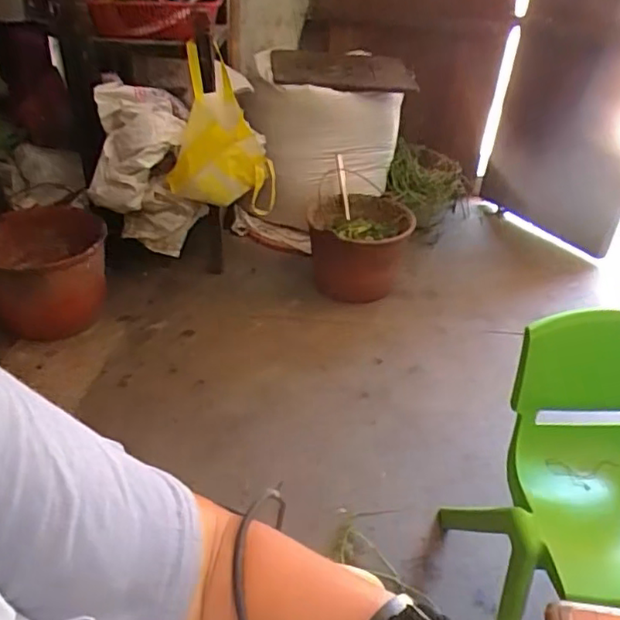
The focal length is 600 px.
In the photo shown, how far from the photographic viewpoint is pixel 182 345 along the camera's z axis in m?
1.624

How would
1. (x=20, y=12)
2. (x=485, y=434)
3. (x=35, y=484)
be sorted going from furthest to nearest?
(x=20, y=12) > (x=485, y=434) > (x=35, y=484)

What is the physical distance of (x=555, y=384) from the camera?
983 mm

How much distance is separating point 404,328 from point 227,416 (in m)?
0.593

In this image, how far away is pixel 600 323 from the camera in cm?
93.2

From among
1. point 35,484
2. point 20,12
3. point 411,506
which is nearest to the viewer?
point 35,484

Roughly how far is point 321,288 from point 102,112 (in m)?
0.776

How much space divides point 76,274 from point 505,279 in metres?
1.291

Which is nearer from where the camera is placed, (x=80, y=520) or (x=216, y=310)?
(x=80, y=520)

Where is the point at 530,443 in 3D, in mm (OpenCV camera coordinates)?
(361, 218, 981)

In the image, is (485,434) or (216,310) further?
(216,310)

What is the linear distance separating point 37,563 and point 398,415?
4.165ft

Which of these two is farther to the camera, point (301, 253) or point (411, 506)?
point (301, 253)

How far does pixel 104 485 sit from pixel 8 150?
1.815 metres

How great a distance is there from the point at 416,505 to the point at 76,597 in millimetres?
1077

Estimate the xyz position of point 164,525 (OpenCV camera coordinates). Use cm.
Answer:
(-7.2, 10.6, 29.5)

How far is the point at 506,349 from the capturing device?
1675 mm

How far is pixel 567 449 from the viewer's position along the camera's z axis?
39.27 inches

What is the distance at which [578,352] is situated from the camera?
0.961 m

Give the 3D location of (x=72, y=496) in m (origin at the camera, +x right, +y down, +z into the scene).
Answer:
(-0.102, 0.080, 0.257)

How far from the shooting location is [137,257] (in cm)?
198.2

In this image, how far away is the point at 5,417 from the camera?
0.808 ft

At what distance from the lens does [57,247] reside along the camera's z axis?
6.026 feet
